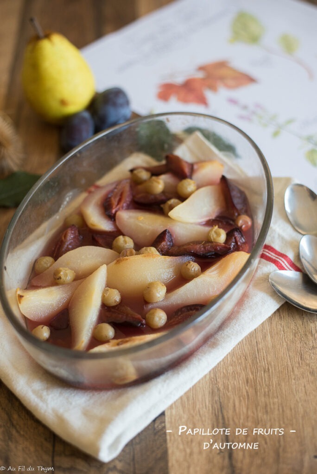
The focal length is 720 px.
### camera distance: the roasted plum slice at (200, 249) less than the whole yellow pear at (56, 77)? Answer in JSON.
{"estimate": true}

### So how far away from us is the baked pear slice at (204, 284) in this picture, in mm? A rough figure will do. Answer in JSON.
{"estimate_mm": 521}

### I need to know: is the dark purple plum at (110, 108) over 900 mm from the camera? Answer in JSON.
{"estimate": false}

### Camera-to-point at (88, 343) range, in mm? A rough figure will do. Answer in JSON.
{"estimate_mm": 508}

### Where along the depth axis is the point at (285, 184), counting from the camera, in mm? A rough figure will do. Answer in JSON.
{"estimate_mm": 597}

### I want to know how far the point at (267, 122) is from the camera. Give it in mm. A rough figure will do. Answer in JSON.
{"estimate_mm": 685}

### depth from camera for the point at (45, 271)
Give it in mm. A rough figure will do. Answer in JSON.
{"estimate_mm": 560}

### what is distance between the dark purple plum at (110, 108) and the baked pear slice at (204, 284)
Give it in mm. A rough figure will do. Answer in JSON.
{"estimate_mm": 228}

